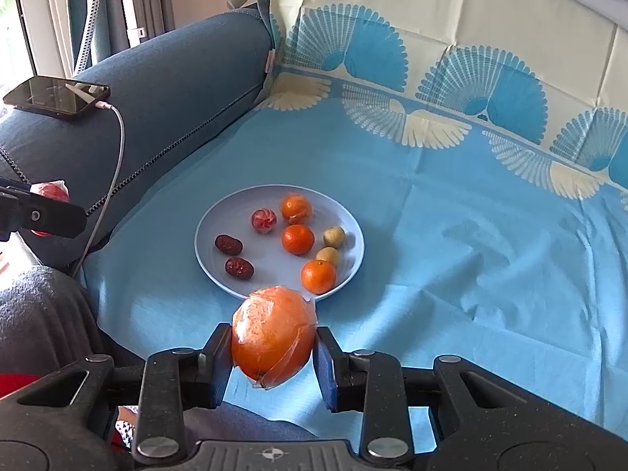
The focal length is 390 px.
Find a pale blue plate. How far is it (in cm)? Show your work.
Location: (211, 254)
Edge pixels: (193, 245), (363, 235)
Apparent size = √((363 − 193)² + (245 − 235)²) = 170 px
Actual size ≈ 20.5 cm
Depth = focal length × actual size / apparent size = 390 × 20.5 / 170 = 47.0 cm
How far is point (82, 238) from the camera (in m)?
0.438
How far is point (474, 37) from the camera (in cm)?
60.1
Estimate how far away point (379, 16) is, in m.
0.660
